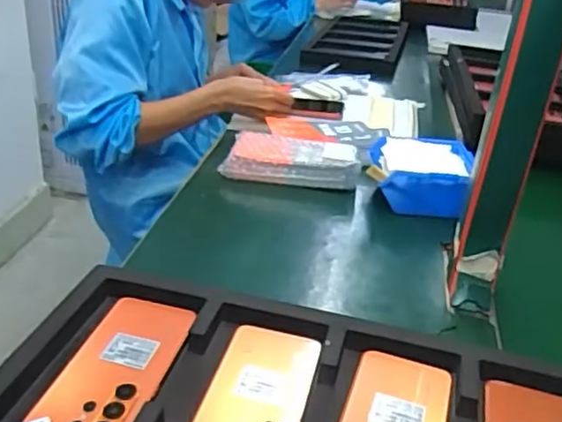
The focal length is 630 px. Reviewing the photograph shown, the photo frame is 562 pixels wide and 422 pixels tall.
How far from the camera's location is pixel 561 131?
0.97 meters

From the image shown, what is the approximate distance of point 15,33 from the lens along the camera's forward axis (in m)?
1.93

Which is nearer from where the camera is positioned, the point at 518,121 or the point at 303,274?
the point at 518,121

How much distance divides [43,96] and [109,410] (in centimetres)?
175.7

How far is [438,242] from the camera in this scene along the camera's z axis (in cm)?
75.0

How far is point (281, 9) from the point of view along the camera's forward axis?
1955 millimetres

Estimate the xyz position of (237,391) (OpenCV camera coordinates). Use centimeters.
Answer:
(-3.4, 14.2, 49.2)

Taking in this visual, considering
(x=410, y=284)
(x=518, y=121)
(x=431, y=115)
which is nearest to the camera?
(x=518, y=121)

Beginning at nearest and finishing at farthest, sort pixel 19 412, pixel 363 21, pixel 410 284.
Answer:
pixel 19 412, pixel 410 284, pixel 363 21

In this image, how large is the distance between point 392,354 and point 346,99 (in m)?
0.72

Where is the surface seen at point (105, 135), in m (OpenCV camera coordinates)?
(-0.261, -0.112, 0.929)

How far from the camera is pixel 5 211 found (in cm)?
191.5

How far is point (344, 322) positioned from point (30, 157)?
5.672 ft

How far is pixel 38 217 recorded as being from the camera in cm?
207.0

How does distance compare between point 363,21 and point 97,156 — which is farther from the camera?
point 363,21

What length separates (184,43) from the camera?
1095 millimetres

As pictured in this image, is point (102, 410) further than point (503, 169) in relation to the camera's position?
No

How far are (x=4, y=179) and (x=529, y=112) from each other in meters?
1.73

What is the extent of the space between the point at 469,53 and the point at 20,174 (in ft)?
4.63

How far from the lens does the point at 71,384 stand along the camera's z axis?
1.586 ft

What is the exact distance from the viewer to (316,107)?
1.15 m

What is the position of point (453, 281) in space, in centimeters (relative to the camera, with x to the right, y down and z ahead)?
(17.9, 7.3, 64.7)

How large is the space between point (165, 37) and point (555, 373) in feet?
2.56
